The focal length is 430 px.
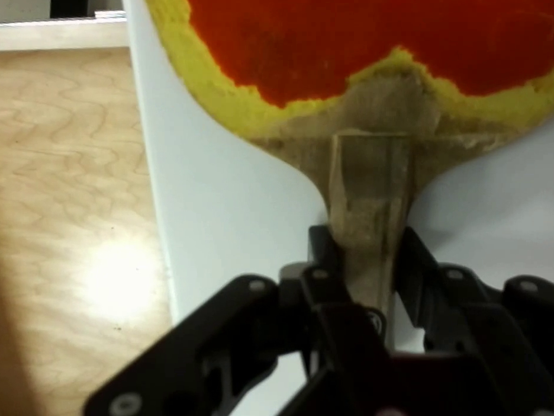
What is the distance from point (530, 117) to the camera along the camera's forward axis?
0.14 m

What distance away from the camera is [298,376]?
0.648ft

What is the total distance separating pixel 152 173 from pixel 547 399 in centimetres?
13.9

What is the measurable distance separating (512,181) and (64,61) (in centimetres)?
30.7

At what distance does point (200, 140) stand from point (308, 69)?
0.156 feet

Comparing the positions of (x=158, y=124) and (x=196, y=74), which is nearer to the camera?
(x=196, y=74)

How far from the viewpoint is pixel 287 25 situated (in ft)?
0.43

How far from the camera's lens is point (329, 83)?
5.35 inches

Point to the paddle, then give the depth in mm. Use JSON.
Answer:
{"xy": [373, 112], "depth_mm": 137}

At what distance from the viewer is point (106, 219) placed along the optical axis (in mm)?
367

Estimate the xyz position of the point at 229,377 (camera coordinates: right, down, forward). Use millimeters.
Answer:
(-12, 42, 108)

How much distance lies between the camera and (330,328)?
9.5 cm

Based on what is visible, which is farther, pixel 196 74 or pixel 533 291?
pixel 196 74

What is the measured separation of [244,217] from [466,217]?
8.6 centimetres

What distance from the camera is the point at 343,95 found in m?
0.14

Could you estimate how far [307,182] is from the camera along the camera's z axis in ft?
0.52

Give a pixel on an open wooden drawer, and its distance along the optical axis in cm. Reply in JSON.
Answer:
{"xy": [59, 170], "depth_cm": 35.4}

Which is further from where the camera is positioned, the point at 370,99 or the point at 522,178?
the point at 522,178

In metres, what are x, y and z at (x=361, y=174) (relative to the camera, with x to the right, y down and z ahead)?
(0.027, -0.011, 0.140)
